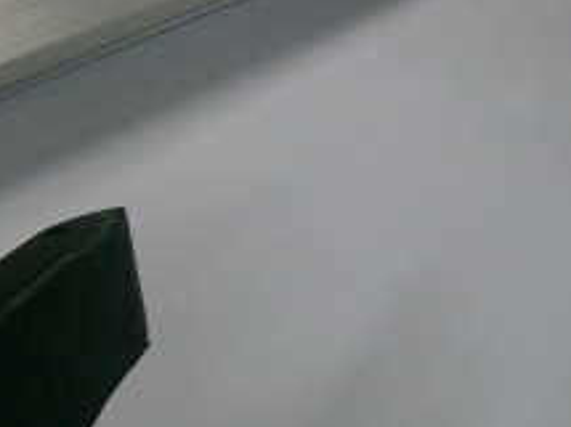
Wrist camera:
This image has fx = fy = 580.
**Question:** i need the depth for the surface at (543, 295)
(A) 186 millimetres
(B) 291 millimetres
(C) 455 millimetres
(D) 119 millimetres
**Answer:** (A)

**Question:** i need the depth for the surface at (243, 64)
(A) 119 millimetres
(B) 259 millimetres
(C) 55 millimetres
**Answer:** (B)

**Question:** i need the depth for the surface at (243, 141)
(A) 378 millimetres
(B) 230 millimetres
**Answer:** (B)

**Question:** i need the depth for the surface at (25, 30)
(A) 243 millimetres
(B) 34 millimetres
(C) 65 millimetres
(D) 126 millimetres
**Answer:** (A)

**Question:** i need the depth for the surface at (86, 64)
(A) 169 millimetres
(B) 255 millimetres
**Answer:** (B)

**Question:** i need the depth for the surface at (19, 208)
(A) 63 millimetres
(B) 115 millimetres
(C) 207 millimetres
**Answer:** (C)

